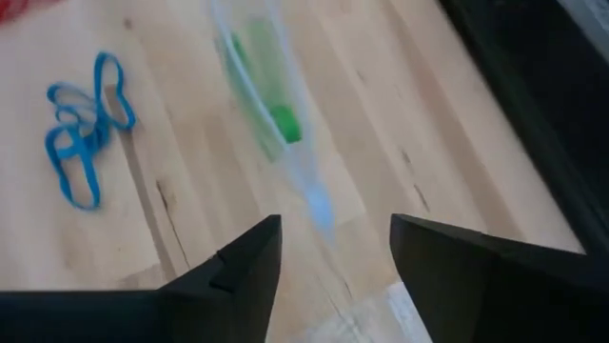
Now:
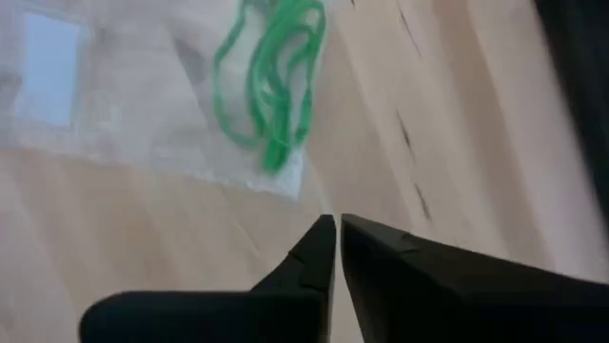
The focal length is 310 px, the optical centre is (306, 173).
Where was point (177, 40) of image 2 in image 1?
[269, 106]
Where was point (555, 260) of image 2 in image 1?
[529, 239]
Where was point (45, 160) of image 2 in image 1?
[203, 169]
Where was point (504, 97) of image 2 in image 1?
[471, 129]
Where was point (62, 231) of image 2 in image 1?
[209, 207]
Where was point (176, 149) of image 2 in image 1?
[269, 162]
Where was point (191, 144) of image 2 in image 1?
[277, 160]
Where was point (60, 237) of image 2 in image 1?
[208, 210]
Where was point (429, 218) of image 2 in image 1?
[427, 206]
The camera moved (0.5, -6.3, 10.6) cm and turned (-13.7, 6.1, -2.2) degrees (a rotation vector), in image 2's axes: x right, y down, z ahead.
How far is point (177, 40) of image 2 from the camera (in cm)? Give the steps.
In image 1: (269, 106)
Lens distortion: small
With the camera's turn undone = (269, 106) rotated by (13.7, -6.1, 2.2) degrees = (234, 18)
Parallax in x = 234 - 177 = 57 px
Pixels from centre = 234 - 306 = -72 px
Depth = (focal length * move right - pixels from centre * move ahead) / parallax = (310 * 0.5 - (-72) * 10.6) / 57 = (155 - (-763.2)) / 57 = 918.2 / 57 = 16.1 cm
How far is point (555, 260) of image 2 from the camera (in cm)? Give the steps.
In image 1: (529, 239)
Lens distortion: small
With the camera's turn undone = (529, 239) rotated by (13.7, -6.1, 2.2) degrees = (477, 169)
Parallax in y = 169 - 260 = -91 px
Pixels from centre = 169 - 173 = -4 px
Depth = (focal length * move down - pixels from centre * move ahead) / parallax = (310 * (-6.3) - (-4) * 10.6) / (-91) = (-1953 - (-42.4)) / (-91) = -1910.6 / (-91) = 21.0 cm
